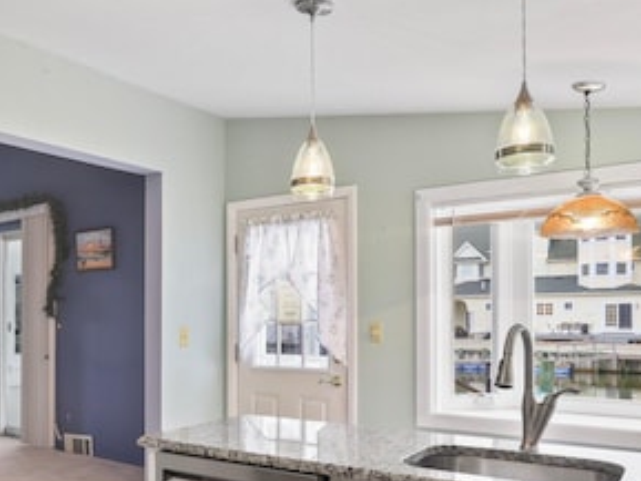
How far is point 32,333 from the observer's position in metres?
5.94

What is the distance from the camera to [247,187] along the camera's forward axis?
4.96 metres

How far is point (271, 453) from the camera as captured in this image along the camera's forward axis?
211 centimetres

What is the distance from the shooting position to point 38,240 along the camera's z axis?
19.6ft

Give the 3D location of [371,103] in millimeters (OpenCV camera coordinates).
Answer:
(257, -782, 4254)

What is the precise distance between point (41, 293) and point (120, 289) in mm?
969

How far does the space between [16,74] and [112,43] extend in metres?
0.52

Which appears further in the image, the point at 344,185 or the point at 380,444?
the point at 344,185

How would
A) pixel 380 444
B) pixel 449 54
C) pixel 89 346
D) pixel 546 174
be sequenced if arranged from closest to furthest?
1. pixel 380 444
2. pixel 449 54
3. pixel 546 174
4. pixel 89 346

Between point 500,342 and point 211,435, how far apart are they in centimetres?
247

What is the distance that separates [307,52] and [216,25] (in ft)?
1.62

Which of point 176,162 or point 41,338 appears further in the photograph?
point 41,338

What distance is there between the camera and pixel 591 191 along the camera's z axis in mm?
3770

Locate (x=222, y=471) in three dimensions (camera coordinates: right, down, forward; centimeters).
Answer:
(-31, 74, 214)

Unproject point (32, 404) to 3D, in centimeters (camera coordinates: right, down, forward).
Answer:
(-265, 151, 587)

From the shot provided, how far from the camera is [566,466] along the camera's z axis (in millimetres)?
2210

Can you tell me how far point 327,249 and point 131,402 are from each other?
211cm

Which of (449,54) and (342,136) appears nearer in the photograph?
(449,54)

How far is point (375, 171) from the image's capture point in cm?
456

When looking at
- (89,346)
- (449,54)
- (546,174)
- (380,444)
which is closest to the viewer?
(380,444)

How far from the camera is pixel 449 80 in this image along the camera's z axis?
3.77m

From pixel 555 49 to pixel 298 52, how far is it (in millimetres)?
1098

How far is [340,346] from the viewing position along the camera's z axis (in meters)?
4.50
